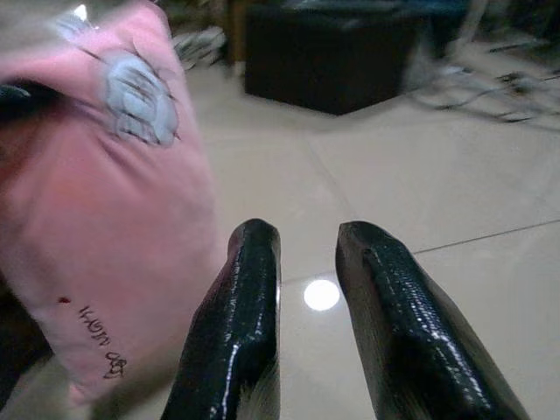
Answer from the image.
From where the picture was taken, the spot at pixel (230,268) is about 2.8 in away.
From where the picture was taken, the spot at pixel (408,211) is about 33.8 in away.
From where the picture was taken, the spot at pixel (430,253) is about 30.5 in away.
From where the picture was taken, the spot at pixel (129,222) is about 13.4 in away.
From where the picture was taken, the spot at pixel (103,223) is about 12.8 in away.
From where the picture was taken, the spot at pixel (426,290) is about 2.5 in away.
